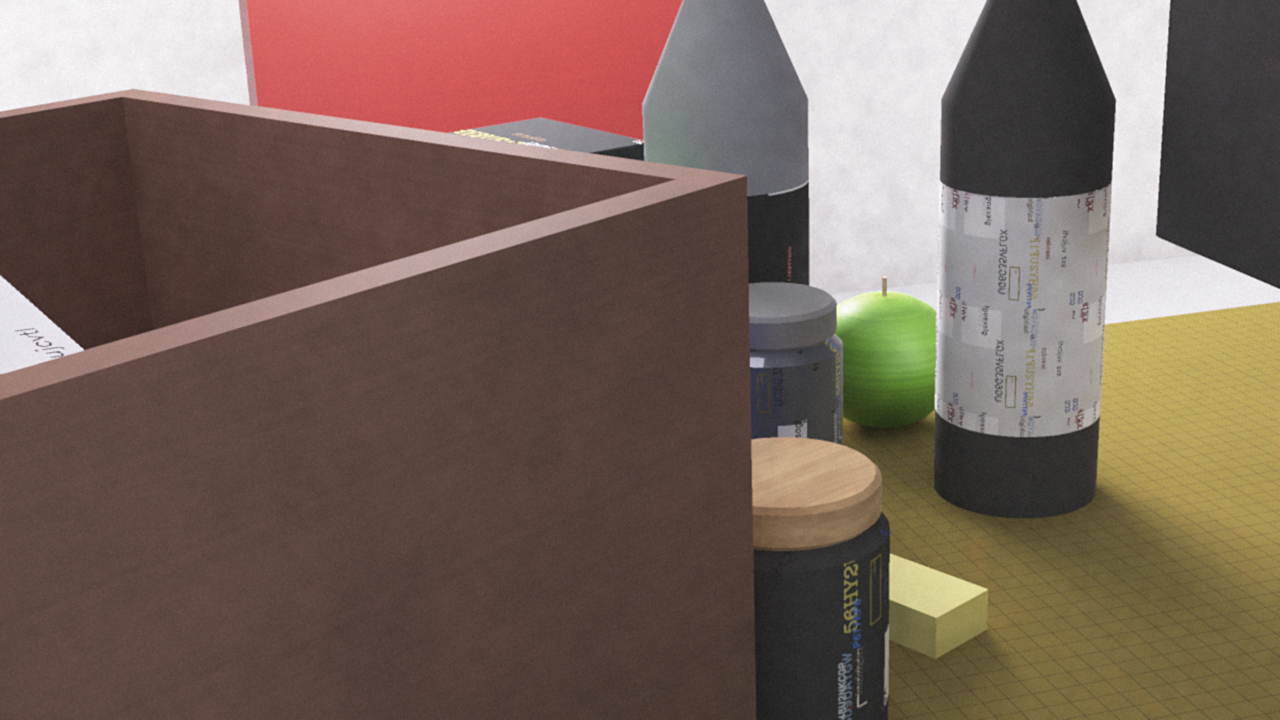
Query: Where along the depth axis is the spot at [357, 170], counting from the camera, in m? Reply in plain English.
Result: Roughly 0.556 m from the viewpoint.
Query: If I'm looking through this camera, how far away is the jar at [819, 582], in m? Reply in plain English.
Result: The camera is 0.539 m from the jar at [819, 582].
Query: I'm checking: the spot at [844, 677] further than 0.3 m from the camera? True or false?
Result: True.
Query: Report the depth value at the block at [933, 608]. Answer in m. Reply in plain English.
Result: Somewhere near 0.656 m.
Query: For this image, determine the depth of the spot at [631, 555]. Answer in m. Reply in plain English.
Result: Looks like 0.458 m.
Query: Determine the distance from the jar at [819, 582] to the block at [933, 608]. Answer in m. Reply in plain English.
Result: Just about 0.132 m.
Query: the spot at [991, 300] or the spot at [575, 186] nearer to camera
Reply in plain English.
Result: It looks like the spot at [575, 186] is nearer.
